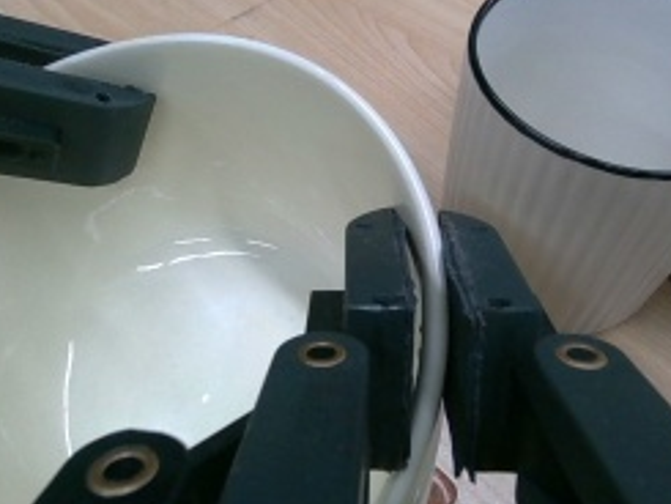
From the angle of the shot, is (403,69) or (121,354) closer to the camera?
(121,354)

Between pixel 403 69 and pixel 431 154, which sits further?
pixel 403 69

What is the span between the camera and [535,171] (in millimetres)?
149

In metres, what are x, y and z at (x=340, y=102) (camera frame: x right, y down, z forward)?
(0.001, -0.025, 0.097)

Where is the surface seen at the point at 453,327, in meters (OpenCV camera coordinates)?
(0.016, 0.010, 0.081)

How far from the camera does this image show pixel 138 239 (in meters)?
0.161

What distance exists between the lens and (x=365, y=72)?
0.985ft

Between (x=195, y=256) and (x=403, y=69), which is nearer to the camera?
(x=195, y=256)

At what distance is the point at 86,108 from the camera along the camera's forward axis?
10.1 cm

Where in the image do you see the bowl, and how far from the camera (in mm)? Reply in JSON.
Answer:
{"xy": [58, 346], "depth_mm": 155}

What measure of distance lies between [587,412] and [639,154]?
0.178 m

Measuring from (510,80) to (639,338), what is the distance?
0.105 m

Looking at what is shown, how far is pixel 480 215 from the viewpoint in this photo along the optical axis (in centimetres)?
18.1

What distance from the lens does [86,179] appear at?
117mm

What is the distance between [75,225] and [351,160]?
0.272ft

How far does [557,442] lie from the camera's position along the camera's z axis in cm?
6.1

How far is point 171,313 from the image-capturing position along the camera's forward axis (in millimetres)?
165
